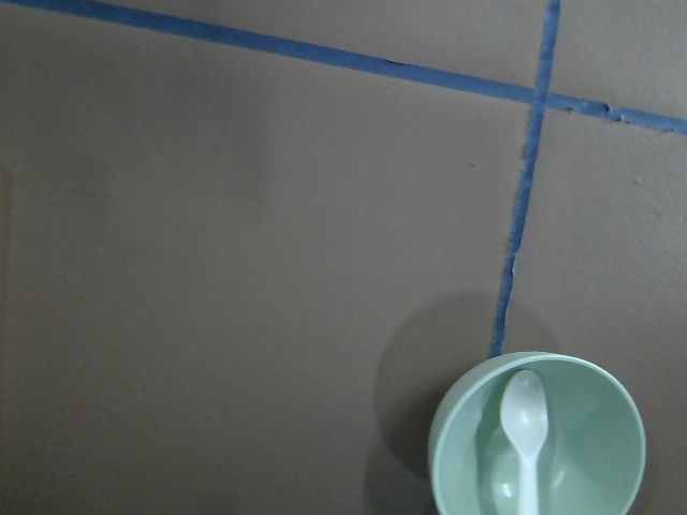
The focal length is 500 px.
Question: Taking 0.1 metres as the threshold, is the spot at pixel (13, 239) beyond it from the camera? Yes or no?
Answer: Yes

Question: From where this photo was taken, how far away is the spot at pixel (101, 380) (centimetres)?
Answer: 31.1 centimetres

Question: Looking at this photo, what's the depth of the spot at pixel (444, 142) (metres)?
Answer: 0.321 metres

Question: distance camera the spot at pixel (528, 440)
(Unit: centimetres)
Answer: 33.7 centimetres

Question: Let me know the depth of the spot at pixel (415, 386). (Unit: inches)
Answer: 13.3 inches

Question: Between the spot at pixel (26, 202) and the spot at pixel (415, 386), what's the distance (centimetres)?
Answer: 26.8 centimetres

